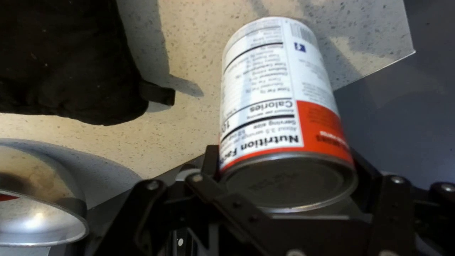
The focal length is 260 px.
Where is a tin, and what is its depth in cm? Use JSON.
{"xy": [262, 88], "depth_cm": 13.9}
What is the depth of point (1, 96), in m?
0.191
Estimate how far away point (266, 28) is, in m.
0.168
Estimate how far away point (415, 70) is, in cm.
22.7
